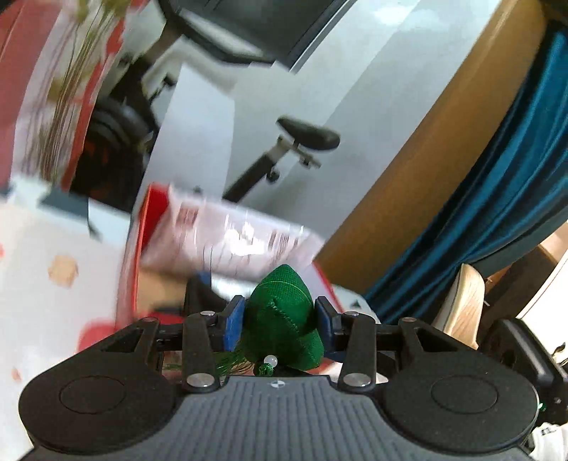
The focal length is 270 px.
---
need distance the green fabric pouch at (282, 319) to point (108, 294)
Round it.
~29 cm
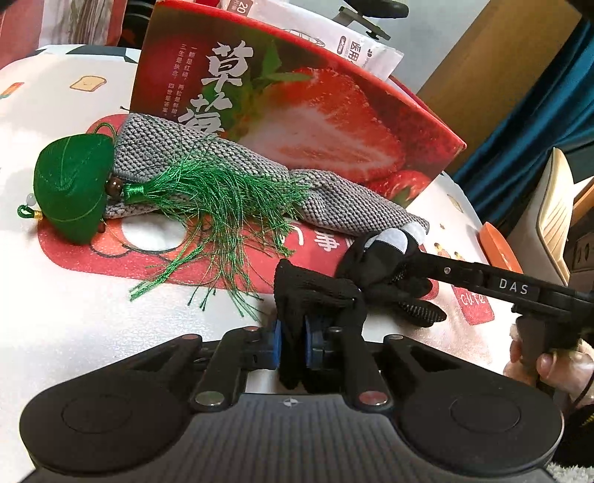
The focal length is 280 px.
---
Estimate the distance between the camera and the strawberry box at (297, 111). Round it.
~19 cm
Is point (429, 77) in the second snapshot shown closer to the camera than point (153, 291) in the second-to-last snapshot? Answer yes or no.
no
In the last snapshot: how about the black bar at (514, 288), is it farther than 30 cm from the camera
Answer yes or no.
no
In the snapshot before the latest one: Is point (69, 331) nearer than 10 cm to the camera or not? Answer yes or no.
no
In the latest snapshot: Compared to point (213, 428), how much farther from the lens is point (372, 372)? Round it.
~2 cm
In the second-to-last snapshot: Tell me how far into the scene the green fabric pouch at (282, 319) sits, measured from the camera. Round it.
~13 cm
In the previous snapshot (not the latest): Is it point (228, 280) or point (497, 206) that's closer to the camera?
point (228, 280)
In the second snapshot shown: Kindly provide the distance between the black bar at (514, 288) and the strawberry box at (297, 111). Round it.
~20 cm
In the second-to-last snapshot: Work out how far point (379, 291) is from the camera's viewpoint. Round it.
~107 cm
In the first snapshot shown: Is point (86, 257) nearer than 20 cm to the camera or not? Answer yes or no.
no
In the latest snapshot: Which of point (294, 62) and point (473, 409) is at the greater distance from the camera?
point (294, 62)
